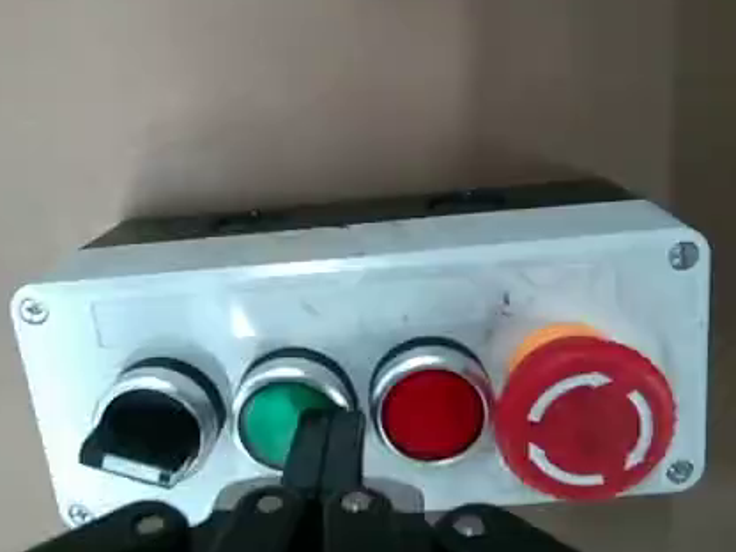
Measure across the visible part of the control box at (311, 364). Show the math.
Physical size ≈ 16.7 cm
Endpoints: (31, 390), (706, 328)
Size in pixels = √((706 − 31)² + (390 − 328)²) = 678 px
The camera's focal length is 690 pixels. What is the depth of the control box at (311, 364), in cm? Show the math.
Depth = focal length × physical size / size in pixels = 690 × 16.7 / 678 = 17.0 cm
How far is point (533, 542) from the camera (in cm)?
9.9
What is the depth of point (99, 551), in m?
0.096
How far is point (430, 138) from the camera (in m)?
0.220
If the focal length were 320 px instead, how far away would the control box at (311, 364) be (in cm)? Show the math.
Depth = focal length × physical size / size in pixels = 320 × 16.7 / 678 = 7.9 cm
